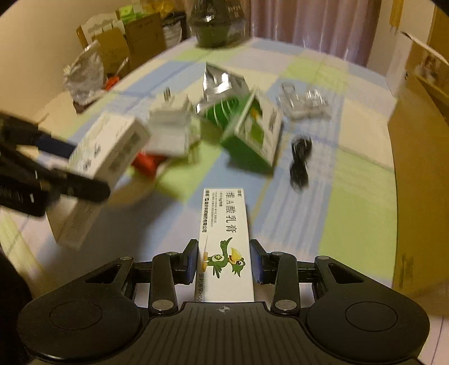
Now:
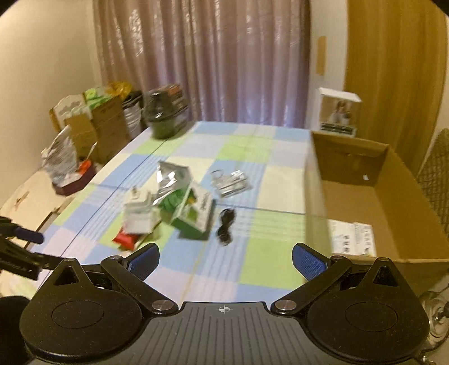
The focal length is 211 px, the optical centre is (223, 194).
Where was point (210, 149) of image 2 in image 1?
[271, 65]
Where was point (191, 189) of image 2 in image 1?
[255, 97]
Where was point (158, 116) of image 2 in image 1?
[208, 19]
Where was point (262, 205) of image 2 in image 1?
[345, 145]
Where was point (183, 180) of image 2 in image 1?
[241, 89]
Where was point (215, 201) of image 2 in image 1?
[283, 124]
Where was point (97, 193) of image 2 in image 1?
[117, 103]
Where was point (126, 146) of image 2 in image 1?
[162, 53]
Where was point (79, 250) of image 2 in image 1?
hidden
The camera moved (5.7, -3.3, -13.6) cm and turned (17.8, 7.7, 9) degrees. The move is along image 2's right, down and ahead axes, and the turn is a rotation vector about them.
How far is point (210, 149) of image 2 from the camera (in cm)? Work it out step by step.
Match in image 1: (271, 65)
Lens distortion: too large to triangulate
Depth ≈ 64.7 cm
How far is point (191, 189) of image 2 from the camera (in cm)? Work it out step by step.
Match in image 1: (255, 97)
Lens distortion: too large to triangulate
Depth ≈ 41.6 cm
